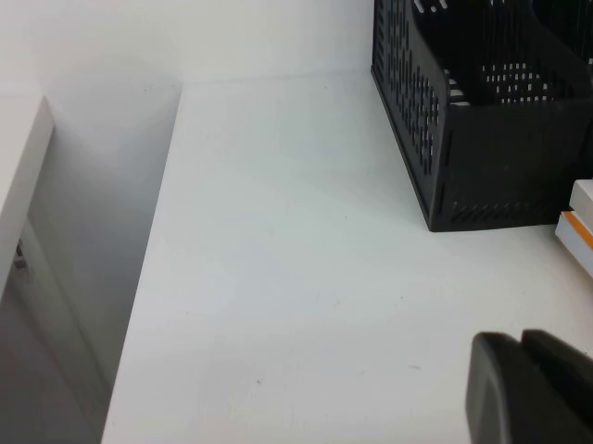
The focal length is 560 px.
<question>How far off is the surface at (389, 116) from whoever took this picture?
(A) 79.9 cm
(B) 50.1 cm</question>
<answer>(B) 50.1 cm</answer>
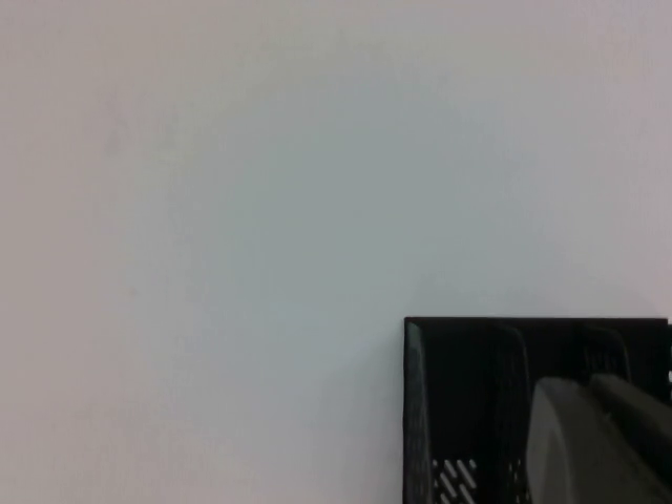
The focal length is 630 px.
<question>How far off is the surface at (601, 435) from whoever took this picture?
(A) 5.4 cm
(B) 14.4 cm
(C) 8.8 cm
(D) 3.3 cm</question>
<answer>(C) 8.8 cm</answer>
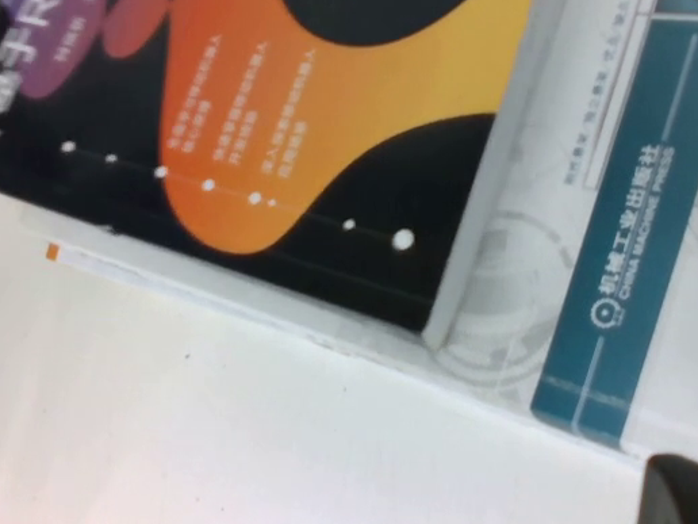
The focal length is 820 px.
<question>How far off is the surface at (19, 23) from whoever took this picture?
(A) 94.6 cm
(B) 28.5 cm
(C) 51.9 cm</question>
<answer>(B) 28.5 cm</answer>
